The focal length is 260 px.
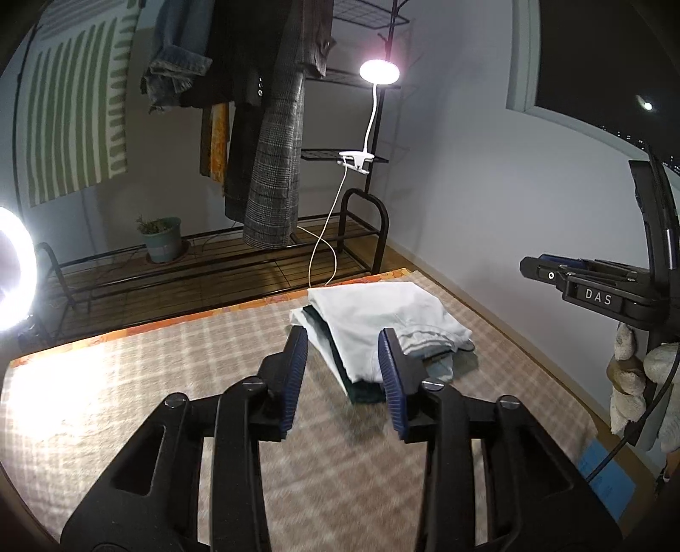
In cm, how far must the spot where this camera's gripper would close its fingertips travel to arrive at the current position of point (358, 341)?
25.5

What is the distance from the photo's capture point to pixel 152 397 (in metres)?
0.28

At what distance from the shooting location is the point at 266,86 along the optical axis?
484 millimetres

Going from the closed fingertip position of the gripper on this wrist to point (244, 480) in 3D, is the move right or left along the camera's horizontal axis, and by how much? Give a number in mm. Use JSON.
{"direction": "left", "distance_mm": 23}

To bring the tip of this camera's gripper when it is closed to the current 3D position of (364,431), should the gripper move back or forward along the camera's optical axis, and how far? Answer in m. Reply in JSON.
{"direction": "forward", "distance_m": 0.176}

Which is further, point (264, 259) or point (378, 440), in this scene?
point (264, 259)

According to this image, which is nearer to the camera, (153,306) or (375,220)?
(153,306)

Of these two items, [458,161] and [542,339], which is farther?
[458,161]

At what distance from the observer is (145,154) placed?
89.4 cm

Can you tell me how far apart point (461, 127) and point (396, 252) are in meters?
0.77

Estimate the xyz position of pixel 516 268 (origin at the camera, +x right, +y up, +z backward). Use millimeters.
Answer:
(707, 3, -886)

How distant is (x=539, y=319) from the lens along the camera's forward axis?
2.664ft

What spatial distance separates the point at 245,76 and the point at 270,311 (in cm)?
50.1

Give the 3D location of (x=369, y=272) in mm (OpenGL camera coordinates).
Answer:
(134, -14, -1183)

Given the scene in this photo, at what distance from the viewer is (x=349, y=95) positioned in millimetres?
1232

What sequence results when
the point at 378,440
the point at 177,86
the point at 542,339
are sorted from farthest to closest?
1. the point at 542,339
2. the point at 177,86
3. the point at 378,440

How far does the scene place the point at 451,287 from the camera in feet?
3.92

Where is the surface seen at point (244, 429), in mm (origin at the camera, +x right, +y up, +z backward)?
(-28, -46, -62)

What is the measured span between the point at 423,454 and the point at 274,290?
0.86m

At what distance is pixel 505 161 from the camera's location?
828 millimetres

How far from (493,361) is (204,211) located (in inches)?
54.93

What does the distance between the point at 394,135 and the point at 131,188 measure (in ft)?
4.65

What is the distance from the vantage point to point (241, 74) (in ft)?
1.35

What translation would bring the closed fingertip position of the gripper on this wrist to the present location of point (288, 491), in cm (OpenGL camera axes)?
(-6.1, -22.8, -9.1)

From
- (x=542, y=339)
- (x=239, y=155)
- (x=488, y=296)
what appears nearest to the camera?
(x=239, y=155)

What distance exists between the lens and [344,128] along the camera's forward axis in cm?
134.1

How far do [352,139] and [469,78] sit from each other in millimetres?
767
